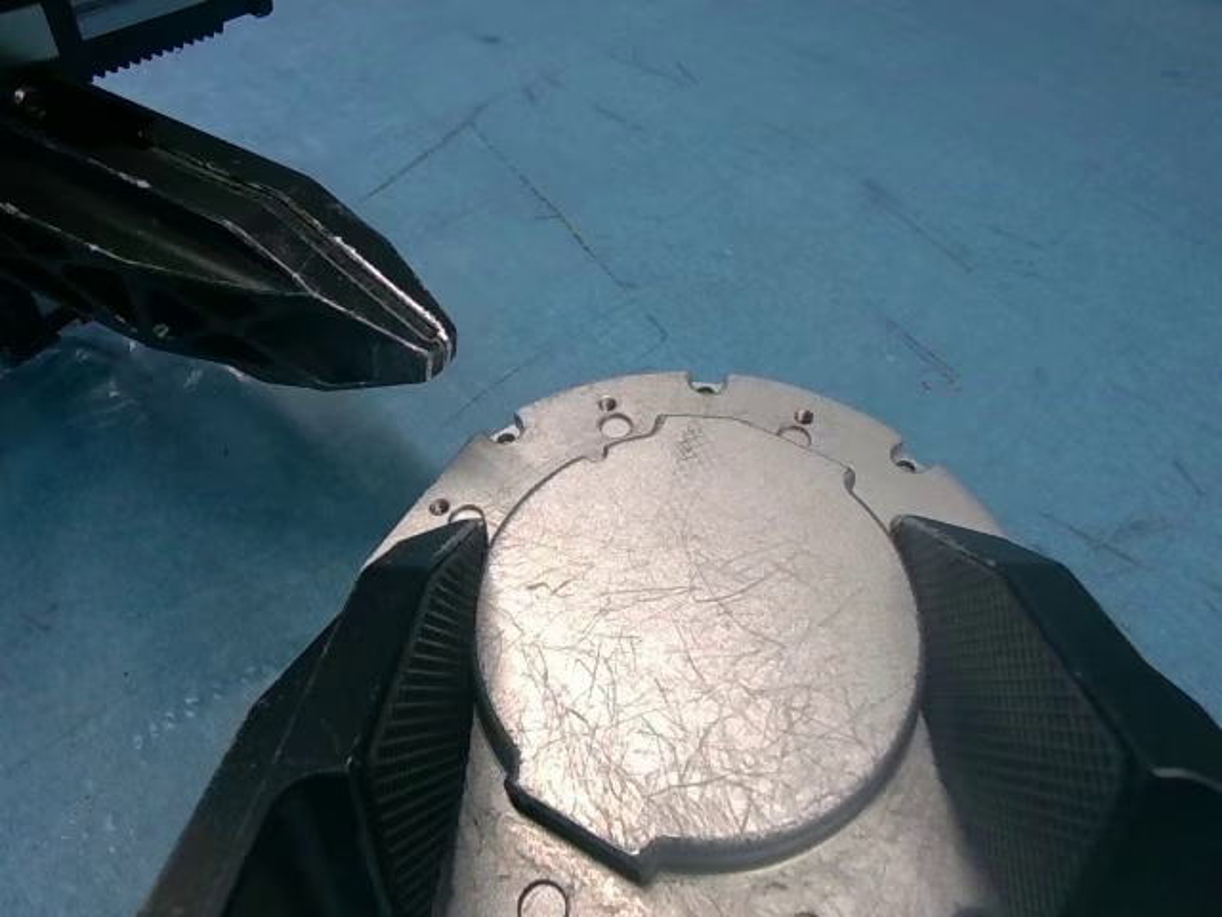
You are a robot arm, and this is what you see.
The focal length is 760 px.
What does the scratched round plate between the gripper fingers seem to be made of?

Metal

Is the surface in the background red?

No, it's blue

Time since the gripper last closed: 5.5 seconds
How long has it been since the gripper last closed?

5.5 seconds

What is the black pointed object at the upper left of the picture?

A robot gripper finger

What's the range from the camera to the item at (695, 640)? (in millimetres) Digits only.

90

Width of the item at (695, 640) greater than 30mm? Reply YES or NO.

YES

